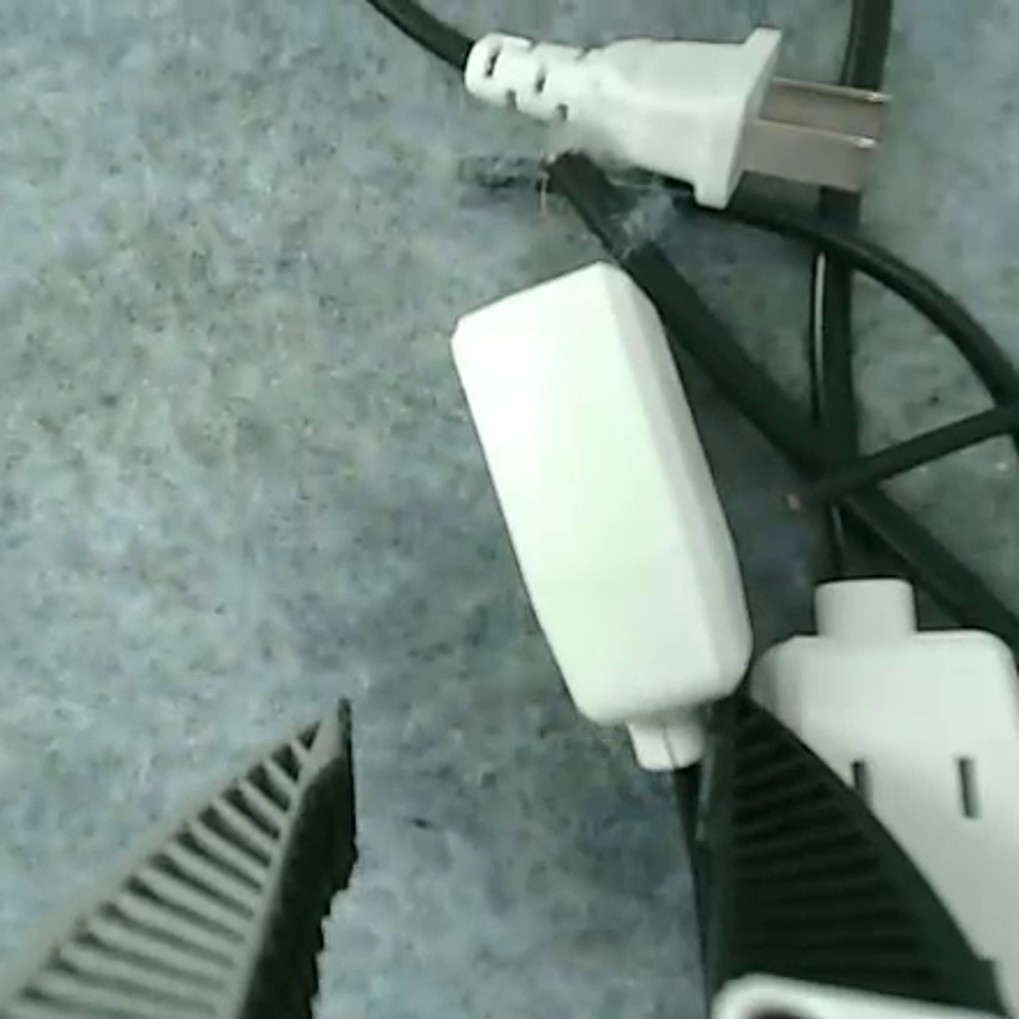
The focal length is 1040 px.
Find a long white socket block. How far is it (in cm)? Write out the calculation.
Location: (604, 521)
Edge pixels: (537, 285), (695, 761)
Size in pixels = √((695 − 537)² + (761 − 285)²) = 502 px
Real size ≈ 5.8 cm
Depth = focal length × real size ÷ size in pixels = 1040 × 5.8 ÷ 502 = 12.0 cm
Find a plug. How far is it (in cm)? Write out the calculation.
Location: (675, 105)
Edge pixels: (542, 122), (884, 116)
Size in pixels = √((884 − 542)² + (122 − 116)²) = 342 px
Real size ≈ 4.3 cm
Depth = focal length × real size ÷ size in pixels = 1040 × 4.3 ÷ 342 = 13.1 cm
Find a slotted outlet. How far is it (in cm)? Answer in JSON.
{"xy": [941, 765], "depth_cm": 12.0}
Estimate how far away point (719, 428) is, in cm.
14.2
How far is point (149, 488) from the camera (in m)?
0.15
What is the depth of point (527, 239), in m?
0.14
